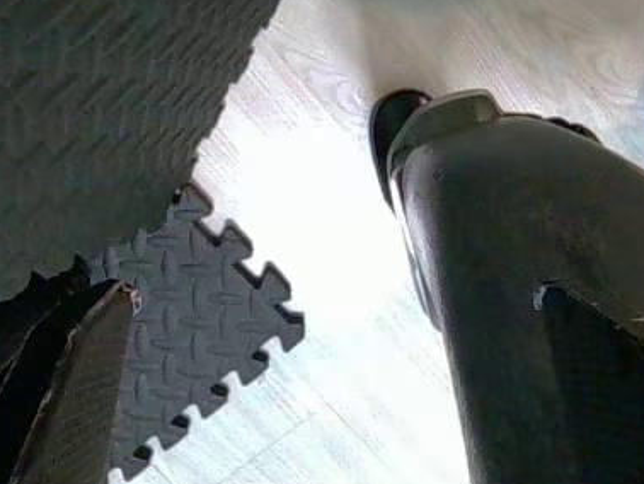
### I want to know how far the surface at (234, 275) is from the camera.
roughly 65.4 centimetres

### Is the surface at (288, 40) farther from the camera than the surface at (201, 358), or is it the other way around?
the surface at (201, 358)

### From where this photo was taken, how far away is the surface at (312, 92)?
roughly 60.2 centimetres

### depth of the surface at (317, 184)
roughly 63.1 centimetres

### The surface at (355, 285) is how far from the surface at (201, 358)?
roughly 16.6 centimetres

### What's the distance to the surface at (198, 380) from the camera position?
roughly 69.1 centimetres

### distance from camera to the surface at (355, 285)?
roughly 66.4 centimetres

